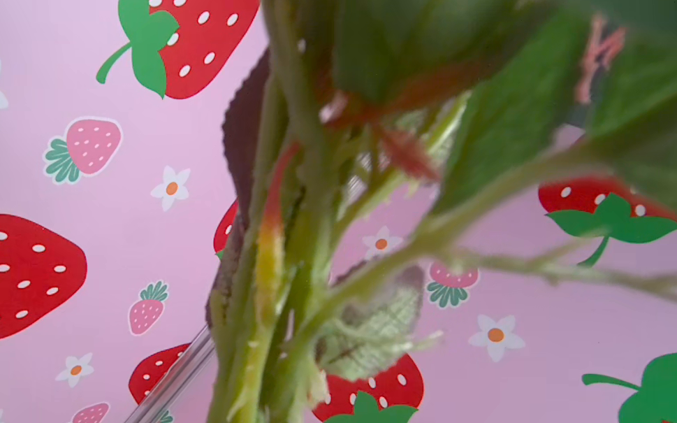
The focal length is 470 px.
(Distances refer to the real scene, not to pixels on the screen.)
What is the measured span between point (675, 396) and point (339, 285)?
70.3cm

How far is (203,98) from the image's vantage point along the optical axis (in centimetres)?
58.4

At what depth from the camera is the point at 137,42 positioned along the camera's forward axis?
478 mm

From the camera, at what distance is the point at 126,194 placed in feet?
1.795

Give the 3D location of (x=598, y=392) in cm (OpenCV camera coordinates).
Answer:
(30.0, 21.1, 66.7)

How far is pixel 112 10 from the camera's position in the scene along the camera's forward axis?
1.447 ft

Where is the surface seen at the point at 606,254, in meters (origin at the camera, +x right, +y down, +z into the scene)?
(0.329, 0.061, 0.743)

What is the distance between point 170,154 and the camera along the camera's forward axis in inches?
22.74

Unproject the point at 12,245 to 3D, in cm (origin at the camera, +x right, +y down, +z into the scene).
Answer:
(-35.9, 3.1, 44.7)

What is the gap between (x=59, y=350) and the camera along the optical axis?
56.3cm

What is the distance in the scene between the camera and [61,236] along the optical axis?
494 millimetres

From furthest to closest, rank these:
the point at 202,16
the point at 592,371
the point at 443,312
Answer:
the point at 443,312, the point at 592,371, the point at 202,16

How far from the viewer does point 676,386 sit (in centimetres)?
65.8

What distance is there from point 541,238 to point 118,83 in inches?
23.86

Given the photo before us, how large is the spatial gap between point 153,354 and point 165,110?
397 millimetres

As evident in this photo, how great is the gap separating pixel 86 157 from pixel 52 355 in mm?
277

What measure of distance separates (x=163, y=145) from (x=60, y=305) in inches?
9.39

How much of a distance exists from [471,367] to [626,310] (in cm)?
18.6

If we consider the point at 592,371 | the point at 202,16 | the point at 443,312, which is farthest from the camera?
the point at 443,312

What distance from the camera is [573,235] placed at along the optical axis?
0.766 m

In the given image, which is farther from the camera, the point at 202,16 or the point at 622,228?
the point at 622,228

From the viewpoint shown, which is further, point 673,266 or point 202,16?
point 673,266
